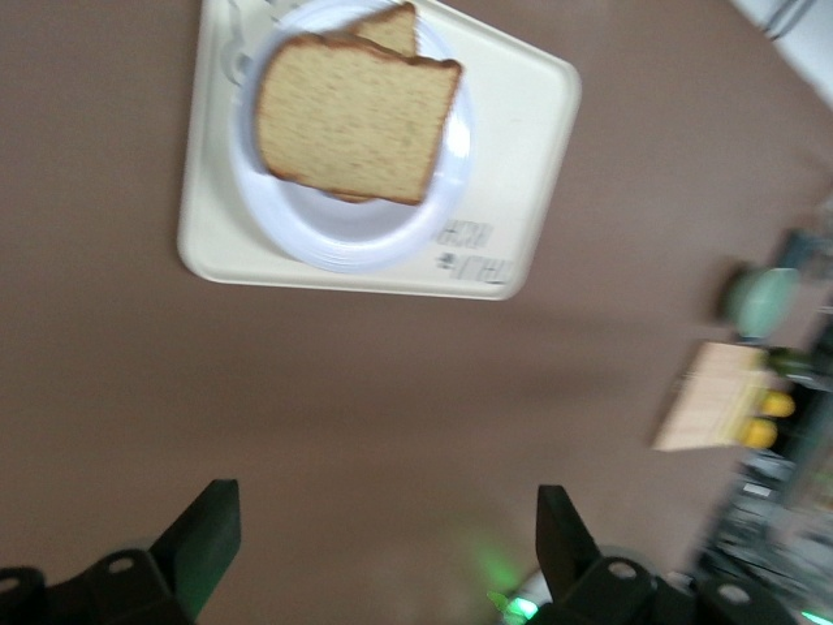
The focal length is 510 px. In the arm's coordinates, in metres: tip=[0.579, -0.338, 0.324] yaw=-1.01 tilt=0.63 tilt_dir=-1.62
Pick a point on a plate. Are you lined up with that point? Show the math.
Plate: at (342, 237)
Going straight down, the gripper lands at: (204, 256)
Gap right in the image ≈ 0.121 m
Gap up in the image ≈ -0.001 m
Image right, in the arm's axes = (cos(yaw), sin(yaw)) = (cos(-1.01), sin(-1.01)) = (0.532, -0.847)
Image up, in the arm's axes = (-sin(yaw), cos(yaw)) = (0.847, 0.532)
Move = gap right * image right + gap up * image up = 0.121 * (0.532, -0.847) + (-0.001) * (0.847, 0.532) = (0.064, -0.103) m
New position = tip + move = (0.579, -0.338) + (0.064, -0.103) = (0.643, -0.441) m
Length of the move = sqrt(0.064^2 + (-0.103)^2) = 0.121 m
Lined up (within 0.02 m)? 0.121 >= 0.02, so no
